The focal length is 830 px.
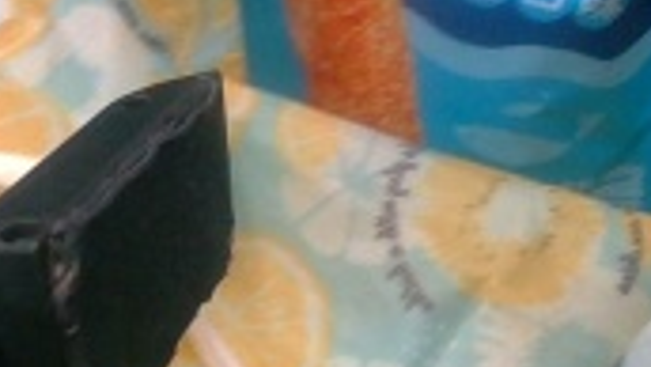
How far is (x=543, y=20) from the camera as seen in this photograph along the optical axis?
195 millimetres

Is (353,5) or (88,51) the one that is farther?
(353,5)

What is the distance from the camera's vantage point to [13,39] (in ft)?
0.718

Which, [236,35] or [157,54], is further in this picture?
[236,35]

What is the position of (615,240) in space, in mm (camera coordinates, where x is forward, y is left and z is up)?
(199, -72, -15)

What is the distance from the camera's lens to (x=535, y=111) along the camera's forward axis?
0.214 meters

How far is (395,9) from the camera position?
0.220 m

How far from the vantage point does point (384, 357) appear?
0.199 m

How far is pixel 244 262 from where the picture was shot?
0.219 meters

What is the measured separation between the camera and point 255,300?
0.700ft

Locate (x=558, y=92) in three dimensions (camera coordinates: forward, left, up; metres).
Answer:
(0.208, -0.061, 0.023)

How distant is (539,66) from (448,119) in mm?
33

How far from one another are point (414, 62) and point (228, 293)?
76mm

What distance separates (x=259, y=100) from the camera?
0.718ft

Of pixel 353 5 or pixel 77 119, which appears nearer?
pixel 77 119

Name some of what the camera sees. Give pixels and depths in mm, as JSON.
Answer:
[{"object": "crumpled yellow lemon-print cloth bag", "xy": [467, 270], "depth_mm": 198}]

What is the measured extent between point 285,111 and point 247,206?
0.026m

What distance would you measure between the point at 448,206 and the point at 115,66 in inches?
3.41
